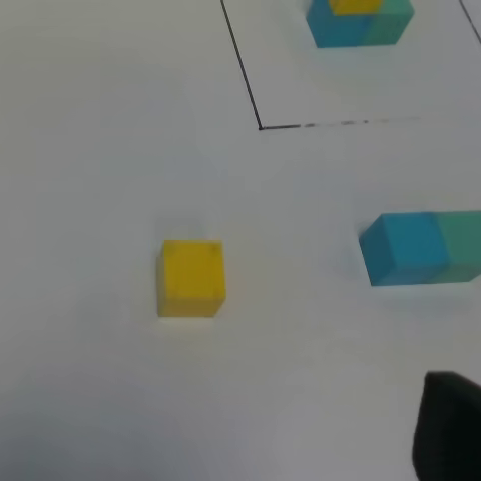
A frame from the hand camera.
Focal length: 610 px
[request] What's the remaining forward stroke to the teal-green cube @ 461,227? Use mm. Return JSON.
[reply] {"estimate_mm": 305}
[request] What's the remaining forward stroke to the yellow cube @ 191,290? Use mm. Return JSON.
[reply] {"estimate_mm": 244}
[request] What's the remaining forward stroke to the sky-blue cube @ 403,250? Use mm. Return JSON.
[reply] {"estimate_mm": 288}
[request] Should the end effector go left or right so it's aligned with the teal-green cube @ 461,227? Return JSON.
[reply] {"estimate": "right"}
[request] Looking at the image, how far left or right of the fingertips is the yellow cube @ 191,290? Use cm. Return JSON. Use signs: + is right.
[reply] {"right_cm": 1.2}
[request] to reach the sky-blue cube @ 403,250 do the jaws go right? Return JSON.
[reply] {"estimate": true}
